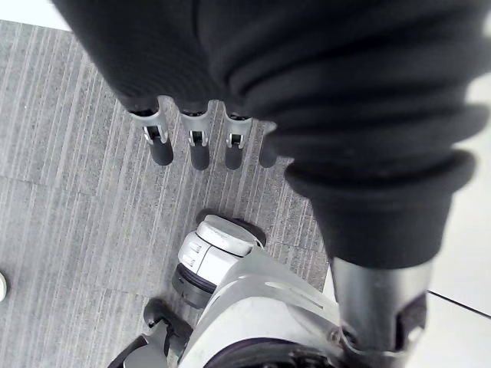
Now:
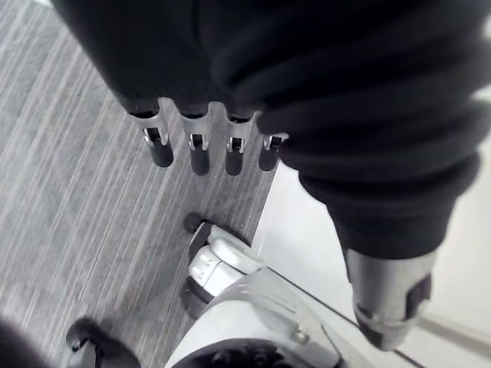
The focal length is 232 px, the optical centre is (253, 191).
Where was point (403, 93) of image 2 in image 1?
on the gripper
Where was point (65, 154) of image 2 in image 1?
[151, 176]
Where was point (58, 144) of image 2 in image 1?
[143, 167]
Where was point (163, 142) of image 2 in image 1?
on the gripper
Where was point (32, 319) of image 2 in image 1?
[146, 324]
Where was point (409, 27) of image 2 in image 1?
on the gripper
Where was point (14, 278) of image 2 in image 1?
[126, 291]
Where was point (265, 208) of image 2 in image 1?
hidden
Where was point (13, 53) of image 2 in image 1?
[88, 88]
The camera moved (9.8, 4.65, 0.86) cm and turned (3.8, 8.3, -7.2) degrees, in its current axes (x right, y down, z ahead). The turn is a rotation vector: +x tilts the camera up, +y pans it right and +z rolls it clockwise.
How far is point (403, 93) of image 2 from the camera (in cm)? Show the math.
Same point in image 1: it moves with the camera, so can't triangulate
Depth by eye ≈ 4.8 cm
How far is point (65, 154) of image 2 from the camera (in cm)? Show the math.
Same point in image 1: (151, 176)
Lens distortion: small
Without the rotation = (151, 176) rotated by (-3.8, -8.3, 7.2) degrees = (110, 175)
Disparity in x = 110 − 65 = 45 px
Pixels from centre = 110 − 253 = -143 px
Depth = (focal length × move right − pixels from centre × move ahead) ÷ disparity = (232 × 9.8 − (-143) × 0.86) ÷ 45 = (2273.6 − (-122.98)) ÷ 45 = 2396.58 ÷ 45 = 53.3 cm
